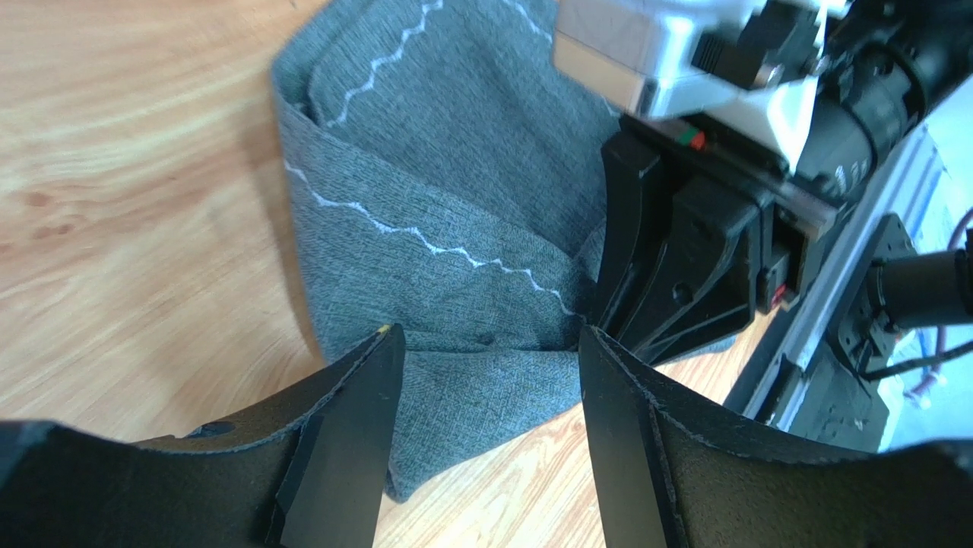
I'm aiming for the light wavy stitch located at (386, 229): left or right from here?
Answer: Left, as far as I can tell.
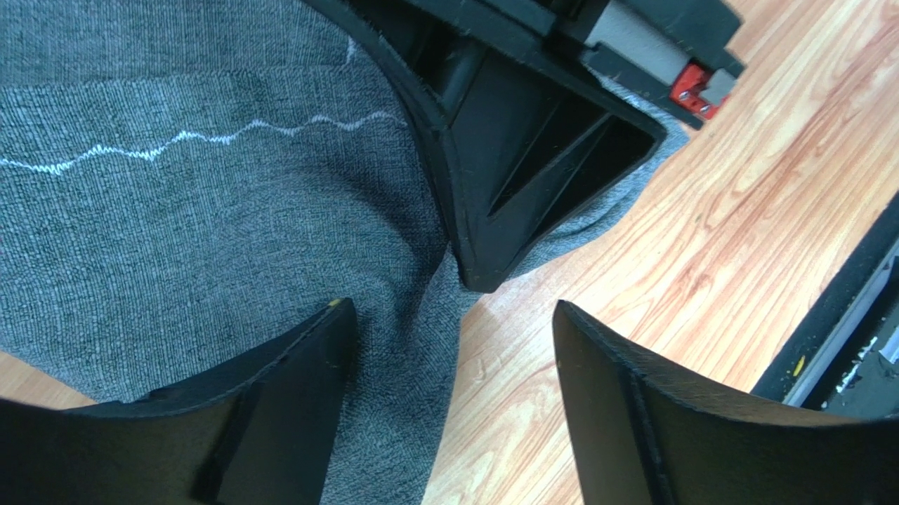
I'm aiming for the cloth located at (216, 202): left or right from here?
Answer: Left, as far as I can tell.
